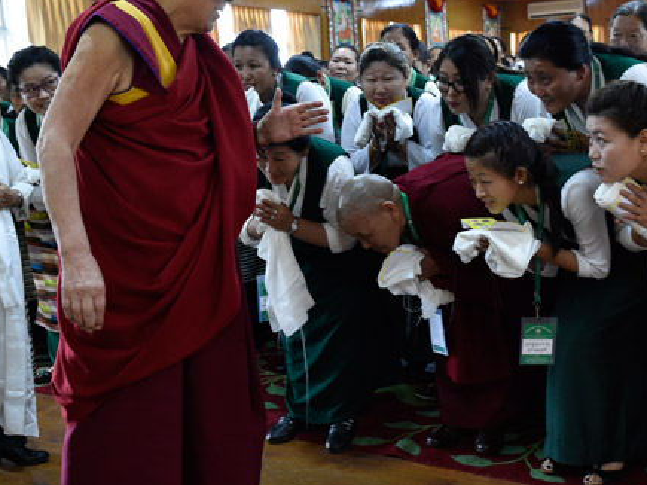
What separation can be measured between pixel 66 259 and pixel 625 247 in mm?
1462

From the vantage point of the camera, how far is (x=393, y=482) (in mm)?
2296

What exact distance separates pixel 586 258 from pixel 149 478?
1265mm

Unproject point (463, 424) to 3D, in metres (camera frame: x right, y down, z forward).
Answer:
(0.45, 0.59, 2.44)

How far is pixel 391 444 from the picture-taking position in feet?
8.41

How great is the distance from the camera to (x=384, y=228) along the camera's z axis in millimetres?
2325

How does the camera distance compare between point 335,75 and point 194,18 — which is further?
point 335,75

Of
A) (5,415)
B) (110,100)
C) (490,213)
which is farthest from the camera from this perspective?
(5,415)

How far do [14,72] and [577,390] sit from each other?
2227 mm

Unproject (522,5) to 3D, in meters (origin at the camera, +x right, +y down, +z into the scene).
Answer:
(3.96, -4.72, 14.63)

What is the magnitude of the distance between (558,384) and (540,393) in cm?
36

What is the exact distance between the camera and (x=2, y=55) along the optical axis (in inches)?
276

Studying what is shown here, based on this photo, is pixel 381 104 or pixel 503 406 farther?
pixel 381 104

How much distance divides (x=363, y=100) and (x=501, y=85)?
2.62 ft

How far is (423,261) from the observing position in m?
2.34

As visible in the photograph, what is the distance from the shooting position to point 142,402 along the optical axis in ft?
5.76

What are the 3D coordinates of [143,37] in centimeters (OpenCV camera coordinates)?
(-38, -43, 163)

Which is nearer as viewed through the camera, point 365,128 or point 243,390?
point 243,390

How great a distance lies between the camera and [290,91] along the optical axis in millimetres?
3488

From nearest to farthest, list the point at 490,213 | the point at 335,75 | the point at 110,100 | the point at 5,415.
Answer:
the point at 110,100, the point at 490,213, the point at 5,415, the point at 335,75

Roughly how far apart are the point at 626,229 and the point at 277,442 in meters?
1.39

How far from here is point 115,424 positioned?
1.75 m

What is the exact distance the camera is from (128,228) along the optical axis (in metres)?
1.68
